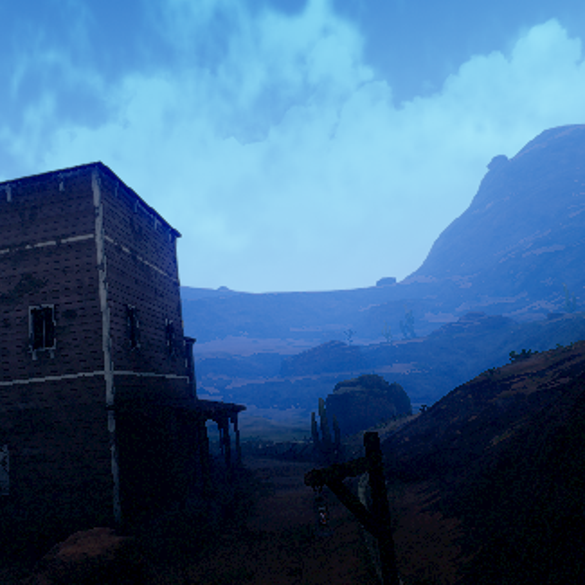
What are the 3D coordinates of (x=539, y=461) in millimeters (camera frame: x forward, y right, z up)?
(11869, 4503, -3216)

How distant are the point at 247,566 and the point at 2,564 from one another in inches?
269

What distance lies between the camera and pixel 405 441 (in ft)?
91.9

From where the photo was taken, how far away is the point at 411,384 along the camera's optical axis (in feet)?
265

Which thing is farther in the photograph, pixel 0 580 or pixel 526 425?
pixel 526 425

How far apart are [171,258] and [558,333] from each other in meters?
65.5

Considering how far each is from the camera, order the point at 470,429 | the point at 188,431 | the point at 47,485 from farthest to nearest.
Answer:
the point at 470,429 → the point at 188,431 → the point at 47,485

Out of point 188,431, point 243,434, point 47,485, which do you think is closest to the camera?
point 47,485

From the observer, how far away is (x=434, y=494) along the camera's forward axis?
17.2 meters

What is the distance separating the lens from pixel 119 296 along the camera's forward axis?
664 inches

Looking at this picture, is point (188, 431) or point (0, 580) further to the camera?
point (188, 431)

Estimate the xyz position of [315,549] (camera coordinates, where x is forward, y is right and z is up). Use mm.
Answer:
(14567, 480, -6428)

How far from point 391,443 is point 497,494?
1487 centimetres

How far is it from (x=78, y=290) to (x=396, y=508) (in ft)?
37.9

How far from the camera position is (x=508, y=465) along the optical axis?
48.9 ft

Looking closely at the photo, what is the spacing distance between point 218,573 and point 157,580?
1.41 meters

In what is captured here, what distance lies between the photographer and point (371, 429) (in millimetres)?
40851

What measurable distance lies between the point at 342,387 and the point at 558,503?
49.8 metres

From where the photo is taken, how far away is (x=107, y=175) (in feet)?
56.2

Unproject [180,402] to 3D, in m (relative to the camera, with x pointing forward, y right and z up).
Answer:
(18.49, -3.74, -3.62)

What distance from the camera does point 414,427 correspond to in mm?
29115

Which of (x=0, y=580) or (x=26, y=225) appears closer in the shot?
(x=0, y=580)

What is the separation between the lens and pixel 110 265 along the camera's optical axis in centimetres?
1651
